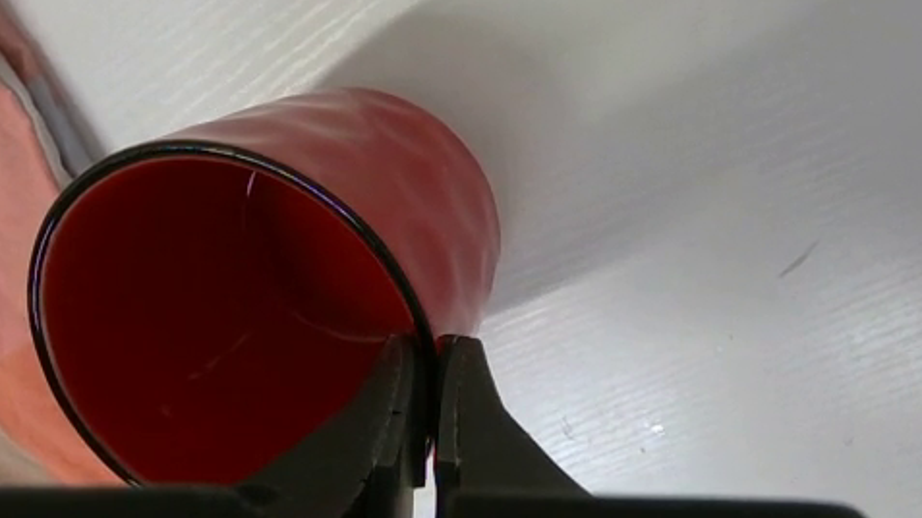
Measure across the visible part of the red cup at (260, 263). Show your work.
Physical size ≈ 11.6 cm
Edges: (57, 395), (454, 137)
Size in the image = √((454 - 57)² + (395 - 137)²) = 473 px
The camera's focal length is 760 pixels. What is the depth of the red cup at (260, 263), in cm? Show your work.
Depth = focal length · physical size / size in the image = 760 · 11.6 / 473 = 18.6 cm
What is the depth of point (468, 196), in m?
0.200
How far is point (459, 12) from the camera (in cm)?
20.8
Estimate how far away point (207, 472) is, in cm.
16.6
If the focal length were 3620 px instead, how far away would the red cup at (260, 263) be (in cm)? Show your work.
Depth = focal length · physical size / size in the image = 3620 · 11.6 / 473 = 88.8 cm
